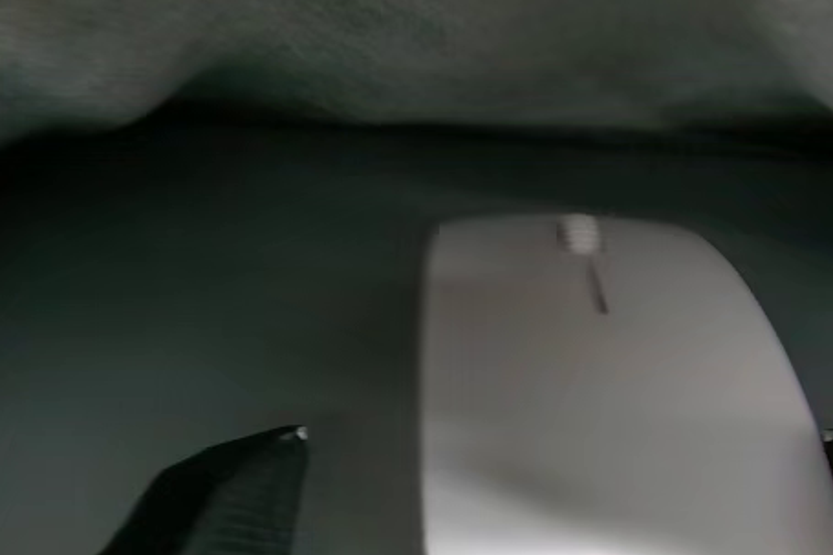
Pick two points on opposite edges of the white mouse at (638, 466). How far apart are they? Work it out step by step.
Physical size ≈ 5.4 cm
Opposite edges: (423, 474), (824, 460)
Apparent size = √((824 - 423)² + (474 - 460)²) = 401 px
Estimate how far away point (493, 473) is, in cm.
9.2
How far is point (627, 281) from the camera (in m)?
0.12
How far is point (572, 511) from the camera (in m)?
0.09
